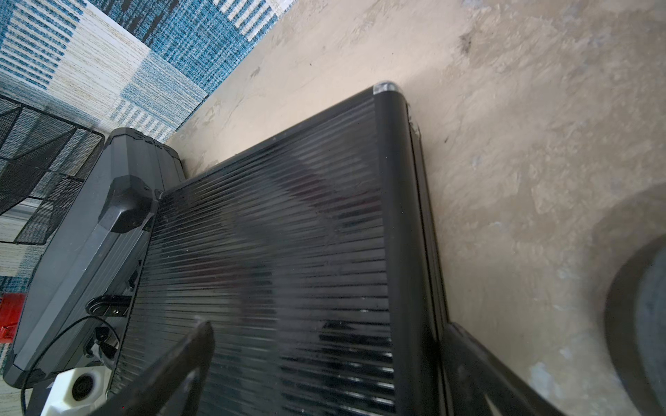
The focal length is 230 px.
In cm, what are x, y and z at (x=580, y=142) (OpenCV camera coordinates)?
(14.3, -3.4, 13.3)

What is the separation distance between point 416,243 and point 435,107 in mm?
126

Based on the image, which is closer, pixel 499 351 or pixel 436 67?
pixel 499 351

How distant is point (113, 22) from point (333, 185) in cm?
50.4

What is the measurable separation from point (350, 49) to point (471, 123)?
169mm

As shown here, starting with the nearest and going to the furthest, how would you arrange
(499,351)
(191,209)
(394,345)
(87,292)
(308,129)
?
(394,345) → (499,351) → (308,129) → (191,209) → (87,292)

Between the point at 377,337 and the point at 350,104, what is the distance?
0.447ft

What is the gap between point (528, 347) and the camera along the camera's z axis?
4.76 inches

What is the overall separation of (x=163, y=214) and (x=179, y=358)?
242mm

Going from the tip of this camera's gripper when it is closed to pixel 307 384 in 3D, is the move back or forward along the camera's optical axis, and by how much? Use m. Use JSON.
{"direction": "forward", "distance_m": 0.019}

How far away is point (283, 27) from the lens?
378 millimetres

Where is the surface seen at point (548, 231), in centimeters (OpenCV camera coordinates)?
(12.1, 1.3, 12.9)

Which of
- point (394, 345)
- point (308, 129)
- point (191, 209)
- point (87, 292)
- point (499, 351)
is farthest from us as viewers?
point (87, 292)

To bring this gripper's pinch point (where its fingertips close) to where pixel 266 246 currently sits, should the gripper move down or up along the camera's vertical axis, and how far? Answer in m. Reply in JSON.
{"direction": "up", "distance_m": 0.025}

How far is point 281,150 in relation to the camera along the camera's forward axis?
0.634 ft

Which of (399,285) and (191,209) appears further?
(191,209)

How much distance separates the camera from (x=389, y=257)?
0.113m

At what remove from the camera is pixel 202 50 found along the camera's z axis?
439mm

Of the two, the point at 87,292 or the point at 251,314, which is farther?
the point at 87,292

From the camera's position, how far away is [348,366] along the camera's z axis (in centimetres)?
10.7

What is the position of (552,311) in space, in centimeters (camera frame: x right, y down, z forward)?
(11.4, 5.0, 12.0)

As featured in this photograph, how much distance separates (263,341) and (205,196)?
0.158m

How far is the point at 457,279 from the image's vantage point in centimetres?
14.7

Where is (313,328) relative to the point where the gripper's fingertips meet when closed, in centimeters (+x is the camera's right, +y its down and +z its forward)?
(-0.9, 0.9, 2.8)

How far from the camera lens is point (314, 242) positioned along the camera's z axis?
5.54 inches

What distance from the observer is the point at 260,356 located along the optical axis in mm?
137

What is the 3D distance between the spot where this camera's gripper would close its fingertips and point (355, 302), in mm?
24
